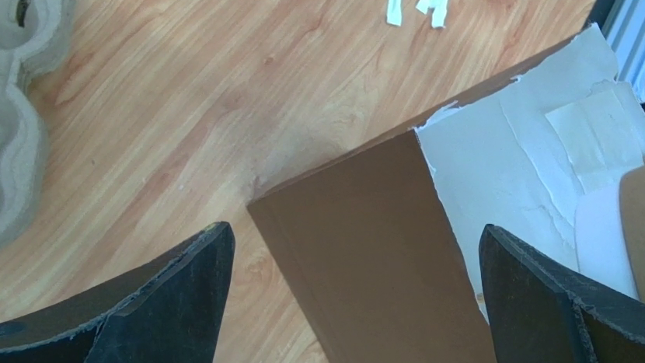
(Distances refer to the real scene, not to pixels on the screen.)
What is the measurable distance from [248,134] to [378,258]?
21.8 centimetres

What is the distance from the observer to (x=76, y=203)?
377 millimetres

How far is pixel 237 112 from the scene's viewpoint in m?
0.429

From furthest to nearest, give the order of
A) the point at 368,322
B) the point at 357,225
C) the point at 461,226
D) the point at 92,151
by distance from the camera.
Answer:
the point at 92,151
the point at 368,322
the point at 357,225
the point at 461,226

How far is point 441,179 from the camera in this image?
0.174m

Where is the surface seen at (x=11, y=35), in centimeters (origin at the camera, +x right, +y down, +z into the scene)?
(-20.4, -9.6, 34.3)

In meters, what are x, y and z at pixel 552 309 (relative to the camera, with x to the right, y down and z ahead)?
(0.043, 0.024, 0.091)

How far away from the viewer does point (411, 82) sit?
497 mm

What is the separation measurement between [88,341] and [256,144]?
36.2 centimetres

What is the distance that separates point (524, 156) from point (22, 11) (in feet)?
1.109

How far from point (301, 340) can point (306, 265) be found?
99 mm

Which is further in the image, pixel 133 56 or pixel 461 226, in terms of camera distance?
pixel 133 56

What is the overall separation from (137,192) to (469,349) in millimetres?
280

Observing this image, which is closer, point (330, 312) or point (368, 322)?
point (368, 322)

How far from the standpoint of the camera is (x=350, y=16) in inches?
18.98

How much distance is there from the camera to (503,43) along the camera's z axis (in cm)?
54.9

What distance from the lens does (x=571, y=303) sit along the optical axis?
85 millimetres

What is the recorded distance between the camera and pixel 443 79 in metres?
0.511

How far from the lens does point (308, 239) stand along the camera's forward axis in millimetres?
324

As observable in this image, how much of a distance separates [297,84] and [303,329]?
21.2 centimetres

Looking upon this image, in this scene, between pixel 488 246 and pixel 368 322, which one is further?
pixel 368 322

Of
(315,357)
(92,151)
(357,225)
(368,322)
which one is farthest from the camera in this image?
(315,357)

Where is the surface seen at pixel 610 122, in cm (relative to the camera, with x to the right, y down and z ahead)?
(12.5, -2.6, 20.9)
